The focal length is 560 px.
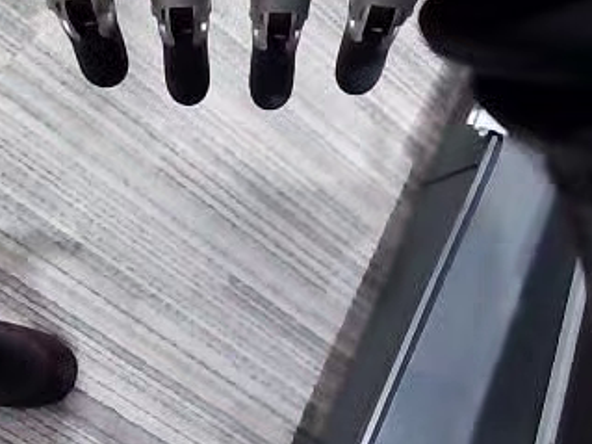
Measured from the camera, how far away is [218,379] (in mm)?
561

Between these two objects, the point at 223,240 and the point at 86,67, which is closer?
the point at 86,67

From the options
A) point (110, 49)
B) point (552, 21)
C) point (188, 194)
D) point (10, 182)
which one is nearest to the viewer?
point (552, 21)

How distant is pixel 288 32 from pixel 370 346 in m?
0.481

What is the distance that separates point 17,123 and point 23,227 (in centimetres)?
10.3

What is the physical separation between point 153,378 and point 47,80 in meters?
0.312

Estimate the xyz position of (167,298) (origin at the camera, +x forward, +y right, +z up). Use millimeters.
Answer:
(557, -129, -76)

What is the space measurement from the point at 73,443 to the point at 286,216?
1.040 feet

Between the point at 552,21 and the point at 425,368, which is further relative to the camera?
the point at 425,368

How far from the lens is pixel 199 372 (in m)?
0.554

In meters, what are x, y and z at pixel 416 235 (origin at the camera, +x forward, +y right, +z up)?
(0.666, 0.139, -0.015)

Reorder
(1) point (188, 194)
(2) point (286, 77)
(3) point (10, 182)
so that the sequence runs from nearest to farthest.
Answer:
(2) point (286, 77)
(3) point (10, 182)
(1) point (188, 194)

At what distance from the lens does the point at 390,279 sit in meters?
0.664

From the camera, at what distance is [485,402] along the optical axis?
1.779 ft

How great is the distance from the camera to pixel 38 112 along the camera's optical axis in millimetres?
539

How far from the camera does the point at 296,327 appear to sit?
24.17 inches

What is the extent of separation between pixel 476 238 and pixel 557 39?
1.791 ft

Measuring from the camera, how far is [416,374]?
0.516 meters

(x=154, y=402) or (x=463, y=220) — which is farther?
(x=463, y=220)

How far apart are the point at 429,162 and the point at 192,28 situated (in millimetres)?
639

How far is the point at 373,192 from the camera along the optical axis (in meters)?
0.709

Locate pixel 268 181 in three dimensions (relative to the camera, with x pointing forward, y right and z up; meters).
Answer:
(0.642, -0.032, 0.047)

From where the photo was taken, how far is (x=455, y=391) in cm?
53.0
